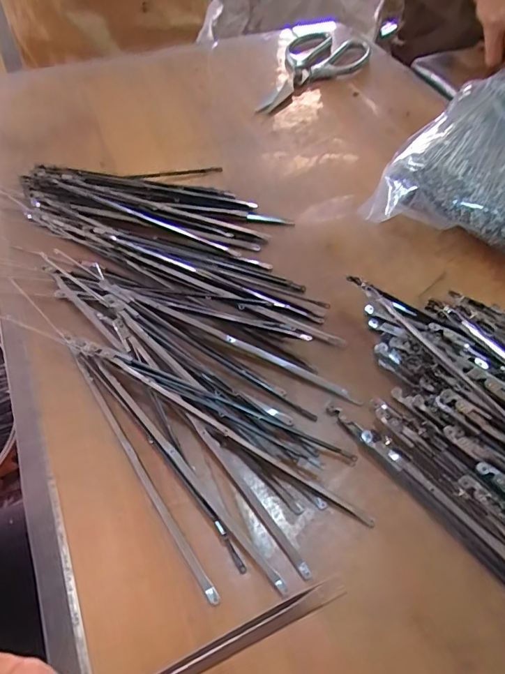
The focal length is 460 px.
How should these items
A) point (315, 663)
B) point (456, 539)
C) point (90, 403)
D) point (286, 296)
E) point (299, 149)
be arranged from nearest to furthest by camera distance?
point (315, 663) < point (456, 539) < point (90, 403) < point (286, 296) < point (299, 149)

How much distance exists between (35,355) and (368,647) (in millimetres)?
250

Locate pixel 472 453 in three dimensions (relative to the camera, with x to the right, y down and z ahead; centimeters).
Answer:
(11.9, 6.3, 25.0)

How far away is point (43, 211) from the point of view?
374 mm

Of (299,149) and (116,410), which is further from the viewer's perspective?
(299,149)

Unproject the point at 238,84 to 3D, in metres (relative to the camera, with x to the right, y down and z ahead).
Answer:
(-0.016, -0.283, 0.516)

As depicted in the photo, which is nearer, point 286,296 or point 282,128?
point 286,296

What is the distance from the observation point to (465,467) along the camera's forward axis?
24.8 cm

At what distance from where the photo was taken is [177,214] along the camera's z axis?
14.68 inches

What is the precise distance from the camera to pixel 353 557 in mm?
234

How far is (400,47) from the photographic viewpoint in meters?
0.762

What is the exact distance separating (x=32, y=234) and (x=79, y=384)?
0.493 feet

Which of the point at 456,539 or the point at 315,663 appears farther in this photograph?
the point at 456,539

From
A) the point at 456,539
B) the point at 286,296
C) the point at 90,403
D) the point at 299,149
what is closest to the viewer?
the point at 456,539

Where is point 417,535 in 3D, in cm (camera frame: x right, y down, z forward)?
(8.6, 10.3, 23.9)

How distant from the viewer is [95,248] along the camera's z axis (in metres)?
0.353

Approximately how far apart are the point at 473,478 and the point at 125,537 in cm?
18.4

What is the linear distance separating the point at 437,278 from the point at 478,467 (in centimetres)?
15.8

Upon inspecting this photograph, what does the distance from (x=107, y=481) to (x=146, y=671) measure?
90mm

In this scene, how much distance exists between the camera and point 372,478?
0.849 ft

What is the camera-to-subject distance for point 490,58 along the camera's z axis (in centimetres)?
51.5

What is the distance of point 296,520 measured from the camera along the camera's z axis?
24.5 cm

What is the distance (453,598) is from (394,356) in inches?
5.22
